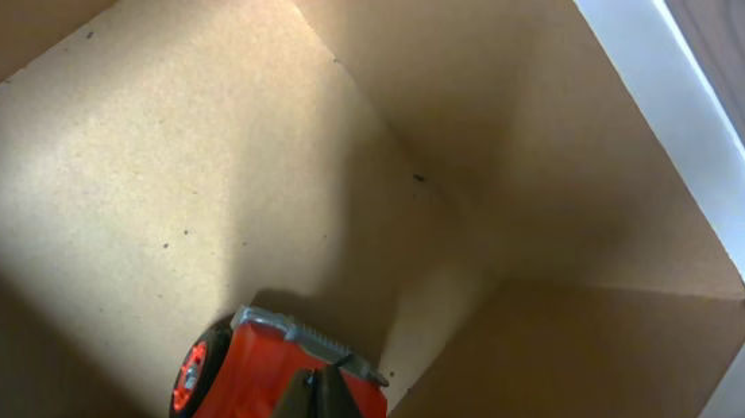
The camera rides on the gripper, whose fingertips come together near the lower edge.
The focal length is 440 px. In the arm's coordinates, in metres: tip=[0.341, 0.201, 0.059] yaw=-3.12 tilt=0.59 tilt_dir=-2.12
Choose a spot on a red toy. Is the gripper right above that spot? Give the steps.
Red toy: pixel (244, 359)
Going straight down, the gripper lands at: (268, 364)
Offset right in the picture ≈ -0.007 m
Offset up in the picture ≈ 0.002 m
Picture right, in the arm's axes = (cos(yaw), sin(yaw)) = (cos(-3.12), sin(-3.12)) = (-1.000, -0.022)
Picture up, in the arm's axes = (-sin(yaw), cos(yaw)) = (0.022, -1.000)
Move = offset right × picture right + offset up × picture up = -0.007 × (-1.000, -0.022) + 0.002 × (0.022, -1.000) = (0.007, -0.002) m
Target = tip + move = (0.341, 0.201) + (0.007, -0.002) = (0.348, 0.199) m
Distance to move = √(0.007² + (-0.002)²) = 0.007 m
Lined up (within 0.02 m)? 0.007 < 0.02, so yes
